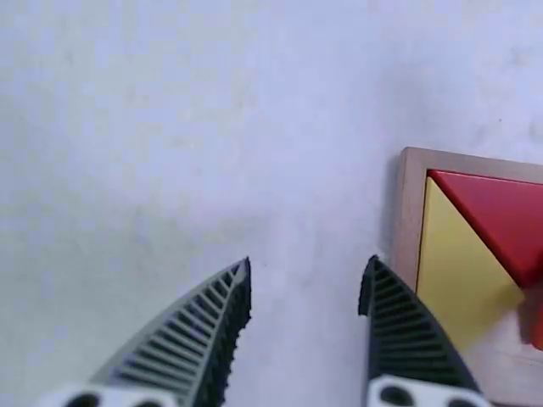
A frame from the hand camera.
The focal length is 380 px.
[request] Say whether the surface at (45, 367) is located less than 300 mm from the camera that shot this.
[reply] yes
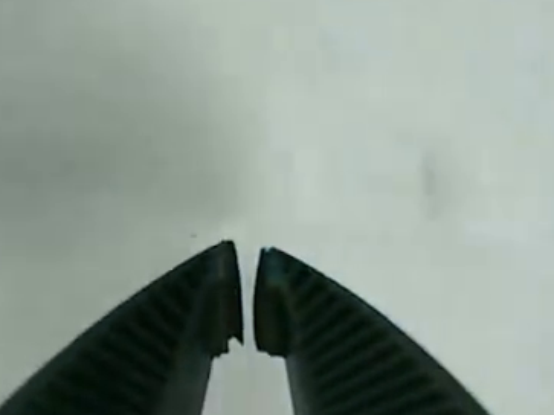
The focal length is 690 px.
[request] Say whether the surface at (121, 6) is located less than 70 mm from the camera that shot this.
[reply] no
